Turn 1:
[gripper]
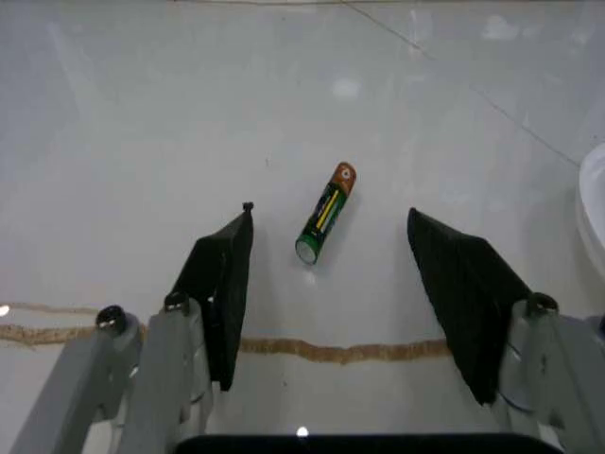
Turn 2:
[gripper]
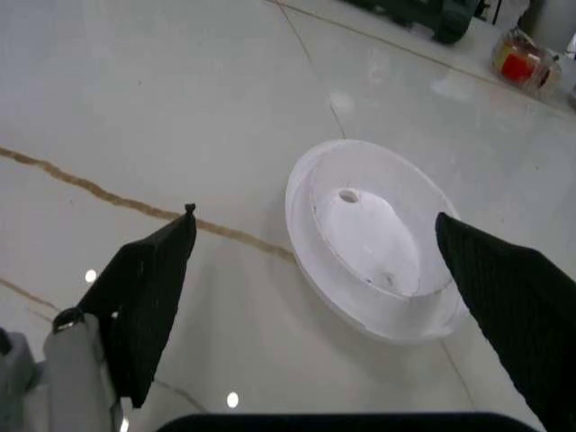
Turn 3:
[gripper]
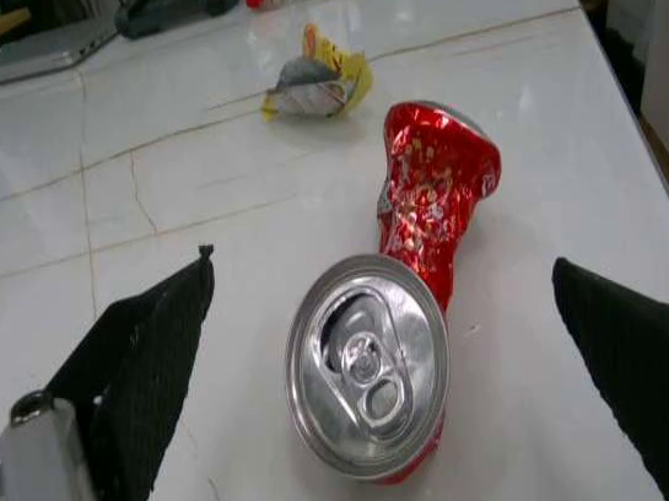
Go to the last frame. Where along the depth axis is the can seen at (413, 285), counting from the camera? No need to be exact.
0.13 m
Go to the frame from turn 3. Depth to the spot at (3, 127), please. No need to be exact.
0.52 m
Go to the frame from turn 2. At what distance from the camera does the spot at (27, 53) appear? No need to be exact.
0.19 m
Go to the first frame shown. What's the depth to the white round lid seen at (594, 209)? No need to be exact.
0.12 m
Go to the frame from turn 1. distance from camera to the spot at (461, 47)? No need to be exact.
0.21 m
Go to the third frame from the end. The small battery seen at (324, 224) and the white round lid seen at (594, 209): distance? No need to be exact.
0.11 m
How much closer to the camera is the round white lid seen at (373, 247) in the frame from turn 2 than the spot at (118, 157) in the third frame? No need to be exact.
0.21 m
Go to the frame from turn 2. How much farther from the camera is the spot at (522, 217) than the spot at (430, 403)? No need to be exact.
0.08 m
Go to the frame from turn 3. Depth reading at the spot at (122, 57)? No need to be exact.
0.59 m
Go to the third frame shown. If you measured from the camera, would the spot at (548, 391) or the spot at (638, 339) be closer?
the spot at (638, 339)
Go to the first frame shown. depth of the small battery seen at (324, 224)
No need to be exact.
0.12 m
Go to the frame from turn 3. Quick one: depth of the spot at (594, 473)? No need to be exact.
0.12 m
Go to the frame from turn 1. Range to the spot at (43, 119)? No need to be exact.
0.18 m
